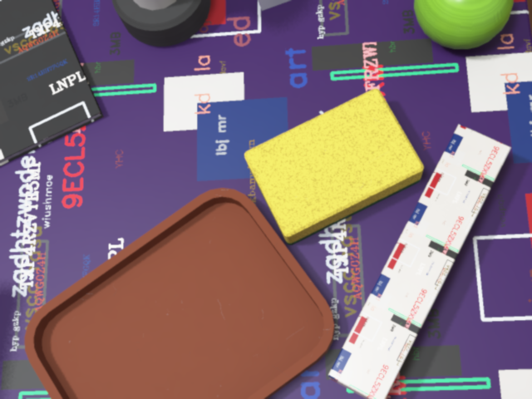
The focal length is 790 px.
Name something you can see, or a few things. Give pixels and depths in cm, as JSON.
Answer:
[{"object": "sponge", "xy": [334, 166], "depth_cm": 57.4}]

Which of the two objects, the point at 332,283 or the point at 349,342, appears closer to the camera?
the point at 349,342

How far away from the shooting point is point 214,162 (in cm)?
61.8

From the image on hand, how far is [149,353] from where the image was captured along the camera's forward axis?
579 millimetres

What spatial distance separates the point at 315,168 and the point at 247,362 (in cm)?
14.8

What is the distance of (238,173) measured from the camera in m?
0.61

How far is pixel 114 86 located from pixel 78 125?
4.3 centimetres

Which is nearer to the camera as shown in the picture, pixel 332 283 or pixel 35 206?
pixel 332 283

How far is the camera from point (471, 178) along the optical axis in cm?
55.5

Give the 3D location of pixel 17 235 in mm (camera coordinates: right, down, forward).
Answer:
(-194, 28, 619)

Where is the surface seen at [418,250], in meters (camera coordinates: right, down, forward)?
(0.105, 0.035, 0.544)

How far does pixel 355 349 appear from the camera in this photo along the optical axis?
531mm

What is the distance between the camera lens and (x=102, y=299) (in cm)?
59.4

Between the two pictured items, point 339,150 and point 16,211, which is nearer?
point 339,150

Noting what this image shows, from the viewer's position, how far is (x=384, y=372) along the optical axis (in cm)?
52.4

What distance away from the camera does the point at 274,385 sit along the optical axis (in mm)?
547

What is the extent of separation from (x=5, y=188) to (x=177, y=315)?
6.99 inches

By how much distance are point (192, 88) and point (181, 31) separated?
0.05 meters
